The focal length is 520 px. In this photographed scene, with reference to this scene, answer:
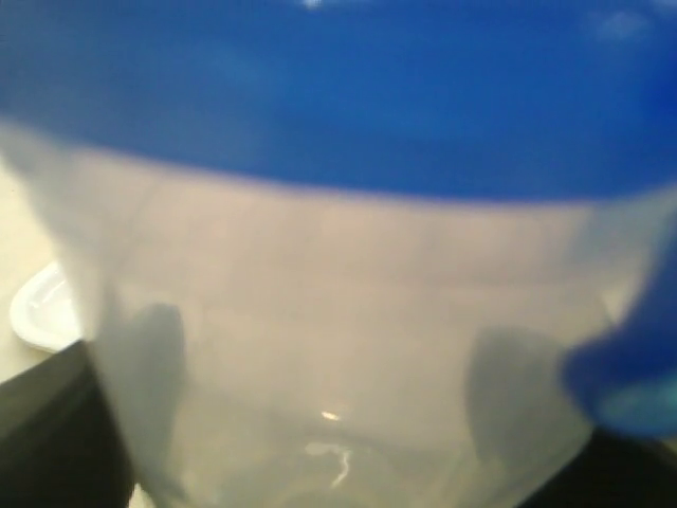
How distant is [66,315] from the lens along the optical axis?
0.241 meters
